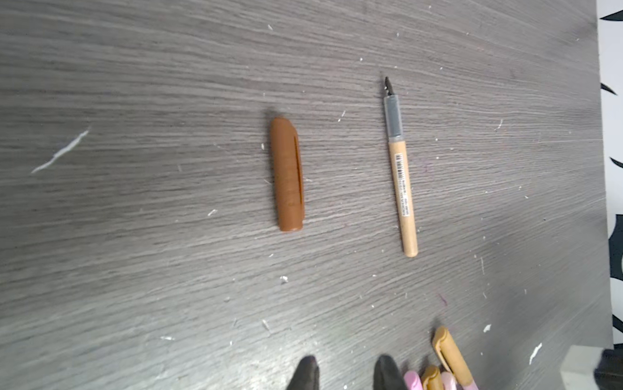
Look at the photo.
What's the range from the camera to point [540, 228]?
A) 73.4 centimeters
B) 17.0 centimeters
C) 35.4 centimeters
C) 35.4 centimeters

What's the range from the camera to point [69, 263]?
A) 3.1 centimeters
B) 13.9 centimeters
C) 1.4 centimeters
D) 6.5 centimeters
B) 13.9 centimeters

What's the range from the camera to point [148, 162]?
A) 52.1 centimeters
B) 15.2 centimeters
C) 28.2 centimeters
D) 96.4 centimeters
B) 15.2 centimeters

